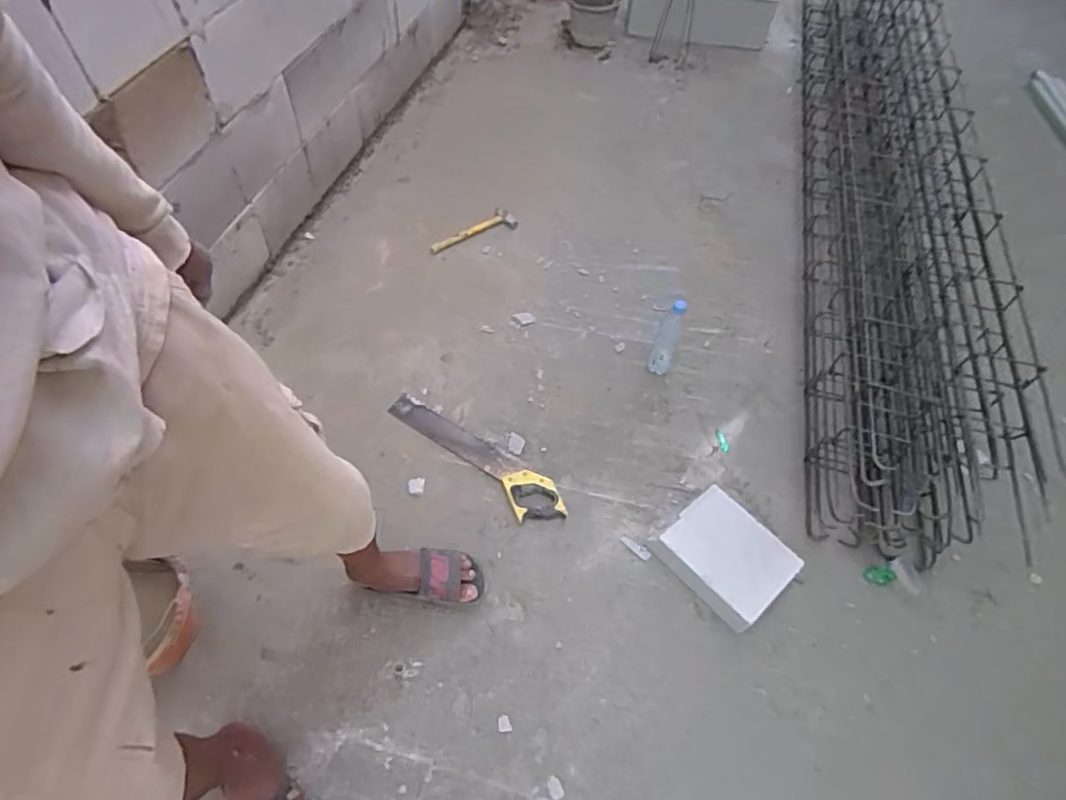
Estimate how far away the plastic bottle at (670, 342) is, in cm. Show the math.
Edge pixels: (679, 298), (655, 375)
Physical span ≈ 20.9 cm
Span in pixels = √((679 - 655)² + (375 - 298)²) = 81 px
Focal length ≈ 610 px
Depth = focal length × physical span / span in pixels = 610 × 20.9 / 81 = 157.4 cm
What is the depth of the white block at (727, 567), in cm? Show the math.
Edge pixels: (679, 513), (774, 600)
Physical span ≈ 28.2 cm
Span in pixels = √((774 - 679)² + (600 - 513)²) = 129 px
Depth = focal length × physical span / span in pixels = 610 × 28.2 / 129 = 133.3 cm
